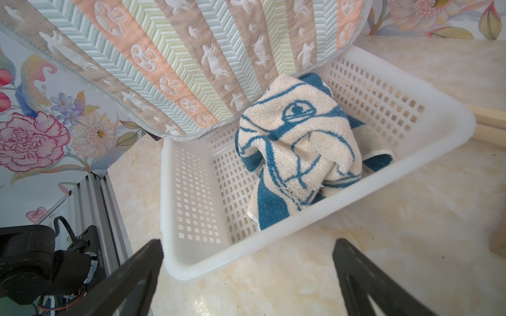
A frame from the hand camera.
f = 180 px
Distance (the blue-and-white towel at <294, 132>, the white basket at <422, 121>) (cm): 15
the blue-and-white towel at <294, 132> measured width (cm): 16
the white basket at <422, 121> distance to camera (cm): 20
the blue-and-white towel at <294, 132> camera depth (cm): 21
